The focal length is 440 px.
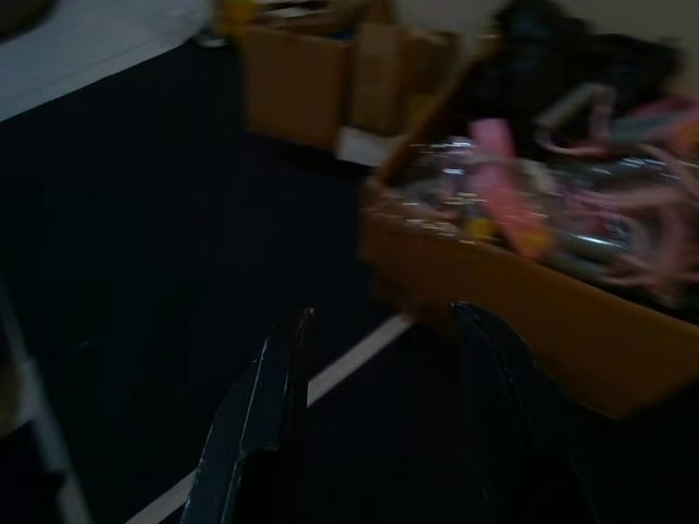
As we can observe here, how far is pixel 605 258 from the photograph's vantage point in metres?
0.546

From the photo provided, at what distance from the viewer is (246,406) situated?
0.072 meters

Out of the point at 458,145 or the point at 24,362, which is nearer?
the point at 458,145

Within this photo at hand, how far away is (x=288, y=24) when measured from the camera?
2.993 ft

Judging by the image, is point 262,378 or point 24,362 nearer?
point 262,378

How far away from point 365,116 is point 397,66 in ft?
0.421

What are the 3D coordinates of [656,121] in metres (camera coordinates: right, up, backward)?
(0.399, 0.176, -0.574)

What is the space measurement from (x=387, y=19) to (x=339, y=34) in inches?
5.50

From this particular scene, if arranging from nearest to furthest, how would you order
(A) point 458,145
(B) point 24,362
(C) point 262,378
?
(C) point 262,378 < (A) point 458,145 < (B) point 24,362

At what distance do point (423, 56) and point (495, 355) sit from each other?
909mm

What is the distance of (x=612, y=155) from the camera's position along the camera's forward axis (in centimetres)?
60.5

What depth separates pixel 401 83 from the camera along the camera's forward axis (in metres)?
0.881

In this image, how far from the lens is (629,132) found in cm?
58.5

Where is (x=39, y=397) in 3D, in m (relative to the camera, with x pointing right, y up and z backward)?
(-0.583, -0.265, -0.830)

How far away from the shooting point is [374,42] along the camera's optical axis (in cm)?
86.8

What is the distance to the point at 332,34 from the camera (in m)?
0.912

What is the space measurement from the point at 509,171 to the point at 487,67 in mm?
274

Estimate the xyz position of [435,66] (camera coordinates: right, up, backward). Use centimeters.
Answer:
(17.5, 39.1, -90.5)

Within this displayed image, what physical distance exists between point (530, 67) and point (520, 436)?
727 millimetres

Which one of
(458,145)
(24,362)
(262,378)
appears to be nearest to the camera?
(262,378)

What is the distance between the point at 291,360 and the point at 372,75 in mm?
897

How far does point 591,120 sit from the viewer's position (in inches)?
25.11
